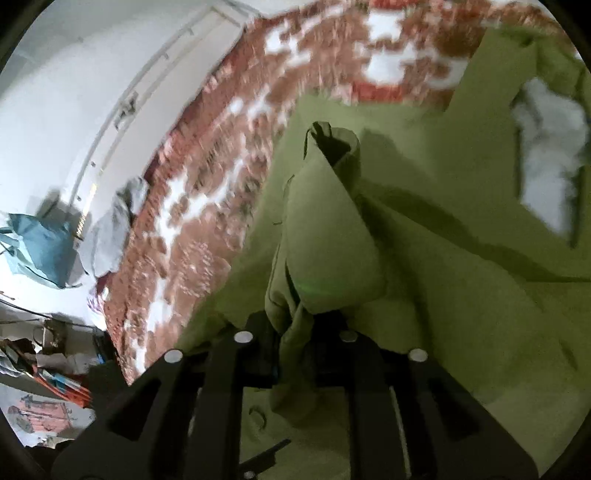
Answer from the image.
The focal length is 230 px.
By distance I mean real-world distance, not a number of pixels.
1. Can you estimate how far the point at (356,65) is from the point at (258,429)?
Roughly 21.6 in.
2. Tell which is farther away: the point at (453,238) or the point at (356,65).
It would be the point at (356,65).
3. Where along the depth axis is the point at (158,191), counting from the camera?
20.0 in or so.
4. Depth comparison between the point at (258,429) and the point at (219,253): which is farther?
The point at (219,253) is further away.
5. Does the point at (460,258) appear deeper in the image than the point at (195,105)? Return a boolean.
False
